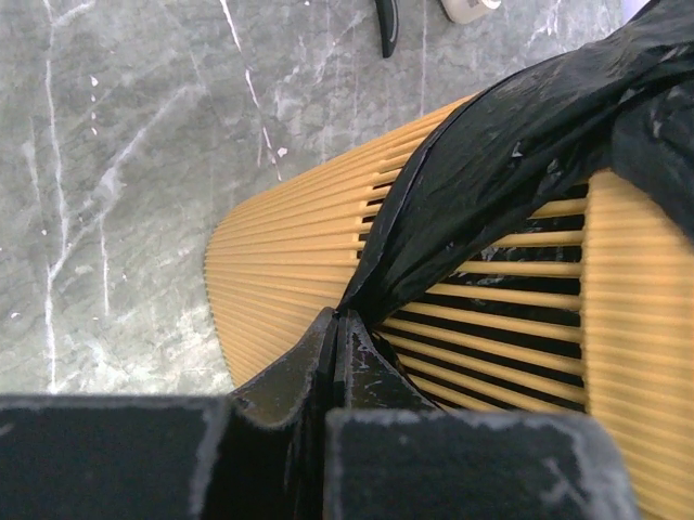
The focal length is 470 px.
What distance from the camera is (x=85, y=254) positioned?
0.284 m

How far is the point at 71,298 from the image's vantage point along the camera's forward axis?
28.0 cm

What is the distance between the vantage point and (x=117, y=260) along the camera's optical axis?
294 mm

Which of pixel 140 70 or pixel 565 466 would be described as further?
pixel 140 70

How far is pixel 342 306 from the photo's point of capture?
14.5 centimetres

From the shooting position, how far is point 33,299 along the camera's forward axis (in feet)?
0.885

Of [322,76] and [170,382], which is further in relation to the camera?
[322,76]

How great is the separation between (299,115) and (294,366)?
0.988 feet

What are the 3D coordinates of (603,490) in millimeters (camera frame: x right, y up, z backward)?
(17, -15, -30)

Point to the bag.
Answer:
(552,119)

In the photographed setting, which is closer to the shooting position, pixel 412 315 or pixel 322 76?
pixel 412 315

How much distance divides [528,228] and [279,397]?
0.230 ft

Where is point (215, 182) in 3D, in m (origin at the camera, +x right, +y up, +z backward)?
(-0.091, 0.054, -0.328)

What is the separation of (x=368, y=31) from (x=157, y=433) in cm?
42.4

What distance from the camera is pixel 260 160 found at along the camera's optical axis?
0.347 metres

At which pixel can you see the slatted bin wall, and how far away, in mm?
(281, 238), 230 mm

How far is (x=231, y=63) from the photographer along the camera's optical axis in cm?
33.4

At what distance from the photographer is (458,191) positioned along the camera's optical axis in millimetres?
118
